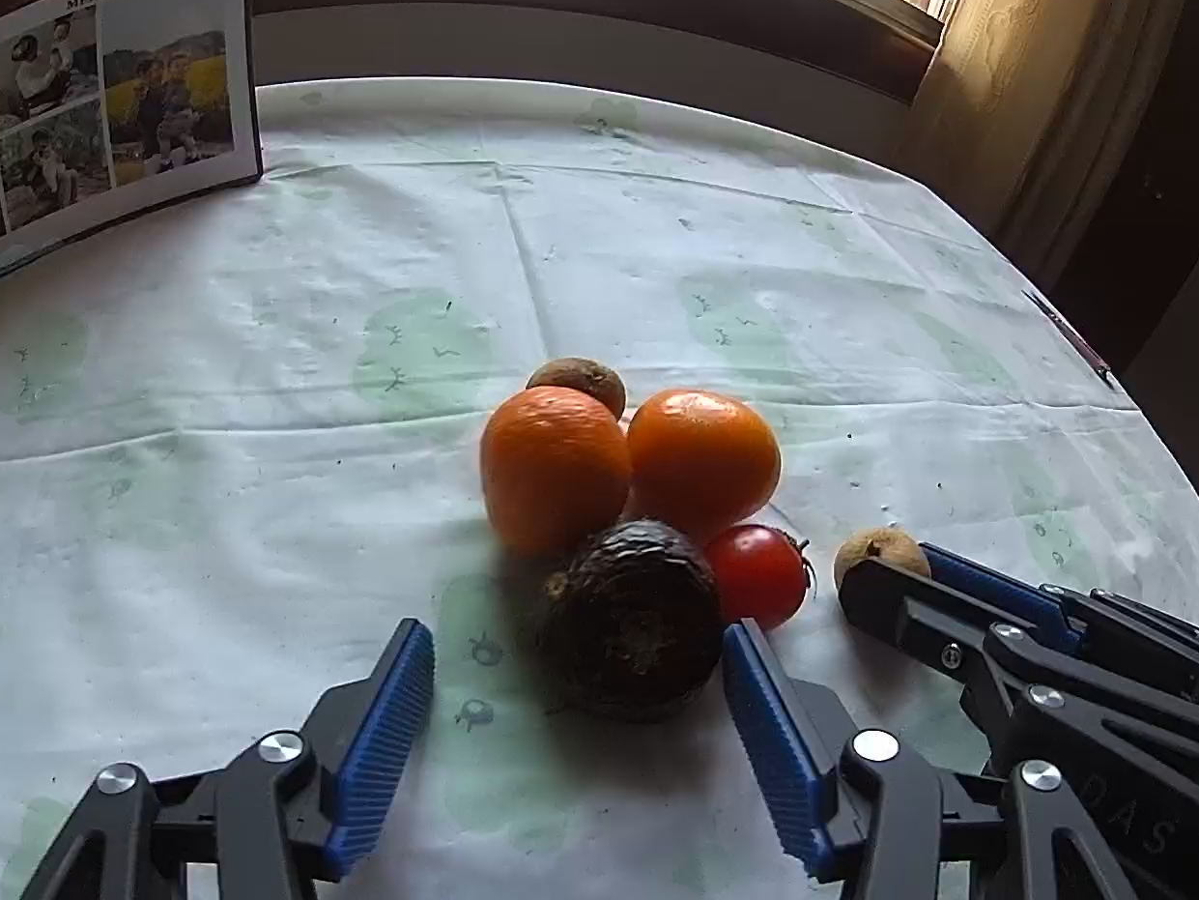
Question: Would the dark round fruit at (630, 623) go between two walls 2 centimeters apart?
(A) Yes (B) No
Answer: (B)

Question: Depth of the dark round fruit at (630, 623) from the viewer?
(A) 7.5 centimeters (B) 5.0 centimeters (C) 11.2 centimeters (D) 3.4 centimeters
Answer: (C)

